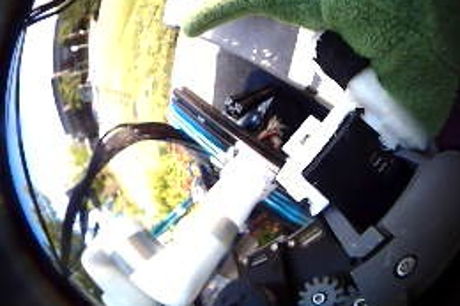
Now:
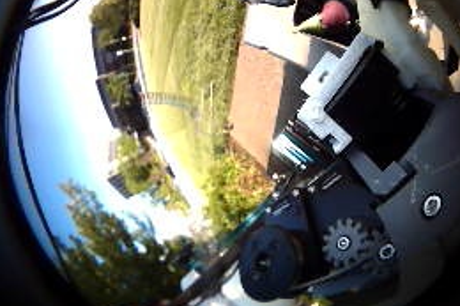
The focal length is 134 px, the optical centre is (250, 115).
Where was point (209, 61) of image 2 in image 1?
[150, 54]
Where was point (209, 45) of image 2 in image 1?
[152, 37]
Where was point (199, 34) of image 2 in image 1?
[145, 26]
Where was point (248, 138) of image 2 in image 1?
hidden
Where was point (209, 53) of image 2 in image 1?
[151, 46]
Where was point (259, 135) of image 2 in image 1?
hidden
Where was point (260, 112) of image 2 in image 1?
hidden
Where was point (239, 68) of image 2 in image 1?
[177, 60]
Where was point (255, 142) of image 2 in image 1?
hidden
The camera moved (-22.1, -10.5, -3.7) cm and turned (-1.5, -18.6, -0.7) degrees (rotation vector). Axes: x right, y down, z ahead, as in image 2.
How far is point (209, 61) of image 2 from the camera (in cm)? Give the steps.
Same point in image 1: (150, 54)
Lens distortion: too large to triangulate
Estimated depth ≈ 189.4 cm
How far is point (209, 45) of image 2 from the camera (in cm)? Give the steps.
Same point in image 1: (152, 37)
Lens distortion: too large to triangulate
Estimated depth ≈ 176.3 cm
